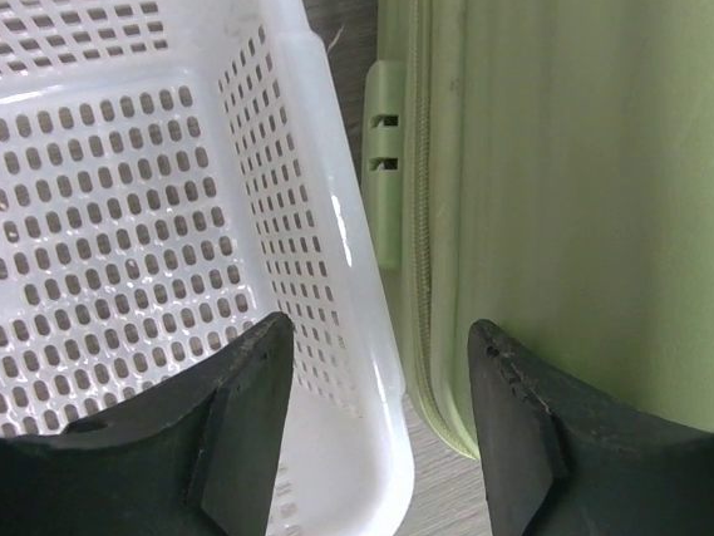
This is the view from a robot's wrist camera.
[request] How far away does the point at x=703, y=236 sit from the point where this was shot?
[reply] 9.0 cm.
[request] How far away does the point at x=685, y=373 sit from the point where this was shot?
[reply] 9.2 cm.
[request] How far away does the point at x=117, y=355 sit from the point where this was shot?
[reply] 28.1 cm.
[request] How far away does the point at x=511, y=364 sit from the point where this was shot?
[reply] 10.3 cm.
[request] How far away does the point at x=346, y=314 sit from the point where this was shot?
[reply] 20.4 cm.
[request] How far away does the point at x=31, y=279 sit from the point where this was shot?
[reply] 26.9 cm.
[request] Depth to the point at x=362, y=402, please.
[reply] 21.2 cm.
